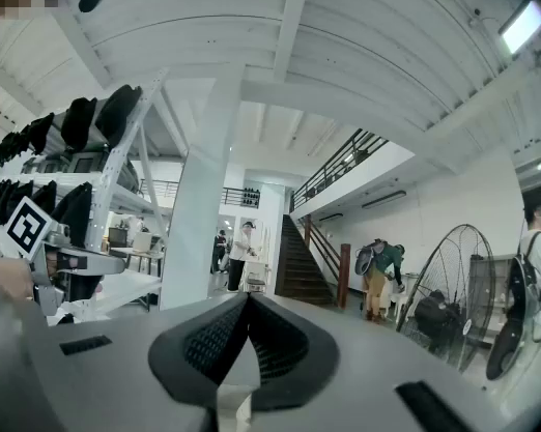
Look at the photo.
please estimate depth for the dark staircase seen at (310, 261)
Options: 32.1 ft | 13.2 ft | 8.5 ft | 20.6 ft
13.2 ft
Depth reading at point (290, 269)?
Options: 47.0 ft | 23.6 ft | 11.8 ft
11.8 ft
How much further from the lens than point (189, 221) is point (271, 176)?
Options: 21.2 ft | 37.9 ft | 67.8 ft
21.2 ft
